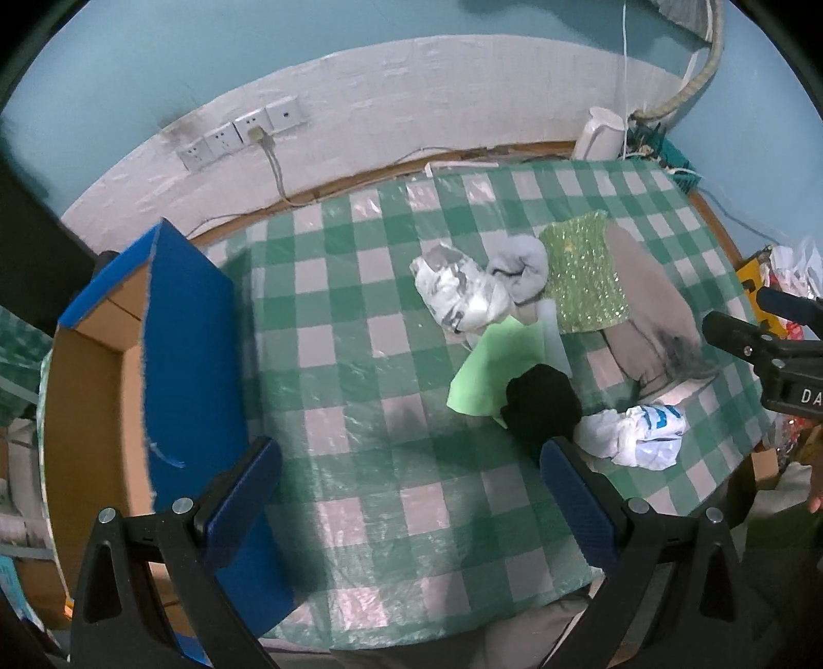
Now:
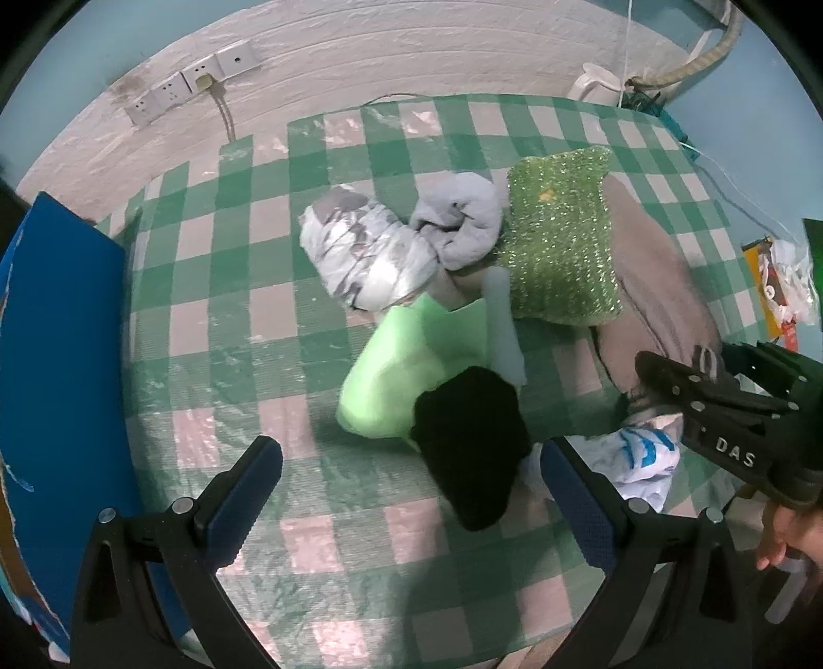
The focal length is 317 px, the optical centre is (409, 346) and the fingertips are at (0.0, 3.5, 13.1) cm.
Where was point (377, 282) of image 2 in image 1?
[474, 311]
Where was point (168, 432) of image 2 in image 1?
[300, 427]
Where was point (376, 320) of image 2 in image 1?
[467, 339]
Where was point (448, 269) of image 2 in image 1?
[516, 301]
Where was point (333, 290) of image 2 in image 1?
[442, 317]
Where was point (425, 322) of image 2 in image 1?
[509, 336]
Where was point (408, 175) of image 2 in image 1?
[475, 233]
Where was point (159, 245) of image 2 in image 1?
[275, 280]
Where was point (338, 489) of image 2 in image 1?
[446, 462]
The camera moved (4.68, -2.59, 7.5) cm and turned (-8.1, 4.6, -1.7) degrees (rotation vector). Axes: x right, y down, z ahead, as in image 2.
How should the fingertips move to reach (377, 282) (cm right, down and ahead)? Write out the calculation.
Same point in image 1: (474, 311)
Lens distortion: small
With the camera's turn undone = (474, 311) rotated by (8.1, -4.6, 1.7) degrees = (451, 267)
Disparity in x = 451 - 377 = 74 px
Pixels from centre = 451 - 409 = 42 px
Depth = (focal length × move right - pixels from centre × move ahead) / disparity = (317 × 4.68 - 42 × 7.5) / 74 = (1483.56 - 315) / 74 = 1168.56 / 74 = 15.8 cm
Right of the camera = (x - centre x) × depth / focal length = (377 - 409) × 15.8 / 317 = -1.6 cm
Down from the camera = (y - centre y) × depth / focal length = (282 - 346) × 15.8 / 317 = -3.2 cm
Offset = (right, down, depth) - fingertips = (-1.6, -3.2, 15.8) - (0.0, 3.5, 13.1) = (-1.6, -6.7, 2.7) cm
Between the fingers? no
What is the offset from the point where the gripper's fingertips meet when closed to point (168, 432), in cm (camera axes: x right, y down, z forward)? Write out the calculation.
Same point in image 1: (300, 427)
Lens distortion: too large to triangulate
Depth by eye ≈ 14.9 cm
Right of the camera ≈ -15.0 cm
Down from the camera ≈ 5.3 cm
Offset = (right, down, depth) - fingertips = (-15.0, 5.3, 14.9) - (0.0, 3.5, 13.1) = (-15.0, 1.8, 1.8) cm
Between the fingers? no
